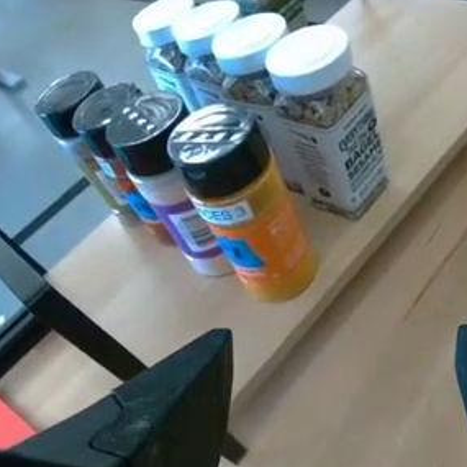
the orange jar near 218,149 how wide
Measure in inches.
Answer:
1.7
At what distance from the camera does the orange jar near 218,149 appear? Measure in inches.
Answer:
9.2
